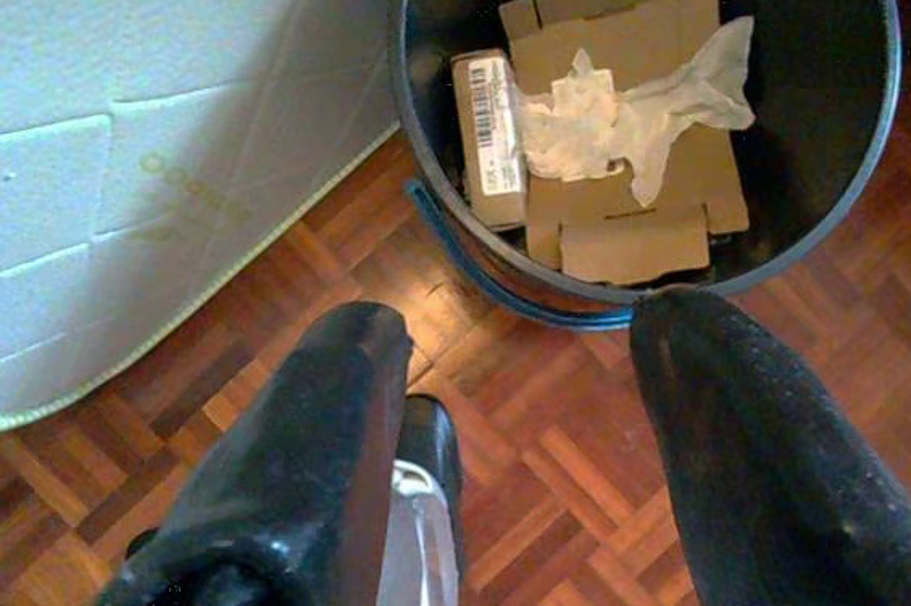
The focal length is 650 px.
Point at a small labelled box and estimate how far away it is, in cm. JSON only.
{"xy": [486, 83], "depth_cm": 48.2}
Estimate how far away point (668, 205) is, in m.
0.47
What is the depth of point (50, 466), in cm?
64.7
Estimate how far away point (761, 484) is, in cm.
6.4
